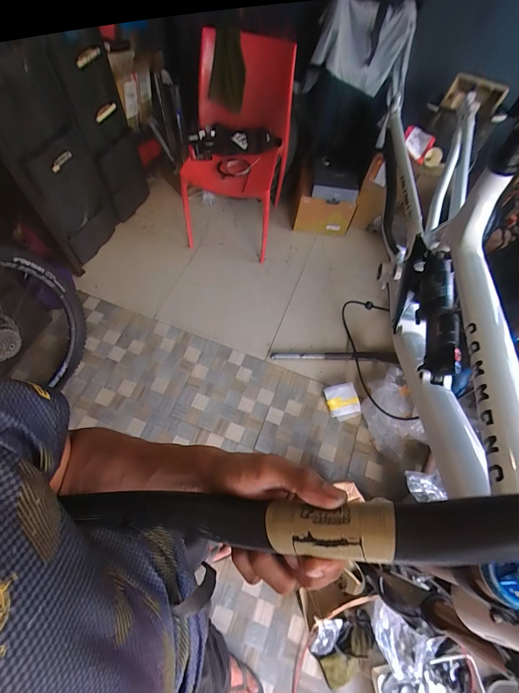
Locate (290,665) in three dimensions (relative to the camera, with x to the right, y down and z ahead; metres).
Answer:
(0.101, 1.050, 1.072)

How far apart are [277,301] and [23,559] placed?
1649 mm

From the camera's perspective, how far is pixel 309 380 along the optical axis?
1.538 m

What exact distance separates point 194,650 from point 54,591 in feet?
1.164

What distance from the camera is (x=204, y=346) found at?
1.576m

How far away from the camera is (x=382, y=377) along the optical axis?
150.1 centimetres

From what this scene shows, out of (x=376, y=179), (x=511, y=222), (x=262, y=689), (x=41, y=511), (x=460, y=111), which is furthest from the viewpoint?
(x=376, y=179)

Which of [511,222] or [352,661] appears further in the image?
[511,222]

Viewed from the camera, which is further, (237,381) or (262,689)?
(237,381)

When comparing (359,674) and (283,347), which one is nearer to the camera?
(359,674)

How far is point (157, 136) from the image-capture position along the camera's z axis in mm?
1733

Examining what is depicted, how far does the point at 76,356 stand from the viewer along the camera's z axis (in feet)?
4.881

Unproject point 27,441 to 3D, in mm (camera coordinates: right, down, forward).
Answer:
(-191, 78, 268)

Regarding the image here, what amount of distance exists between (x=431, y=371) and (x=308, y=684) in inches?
46.60

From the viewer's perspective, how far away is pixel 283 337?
1639mm

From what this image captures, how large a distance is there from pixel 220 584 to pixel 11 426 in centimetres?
119.7

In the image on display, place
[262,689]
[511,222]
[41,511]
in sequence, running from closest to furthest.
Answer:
1. [41,511]
2. [262,689]
3. [511,222]

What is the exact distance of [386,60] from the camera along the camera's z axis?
142.3 centimetres

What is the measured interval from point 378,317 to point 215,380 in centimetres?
84.3

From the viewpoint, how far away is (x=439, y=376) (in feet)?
1.774

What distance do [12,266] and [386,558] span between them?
143.9cm

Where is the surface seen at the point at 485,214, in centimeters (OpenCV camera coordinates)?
(33.1, -19.3, 47.8)

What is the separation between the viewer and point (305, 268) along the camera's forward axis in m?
1.861
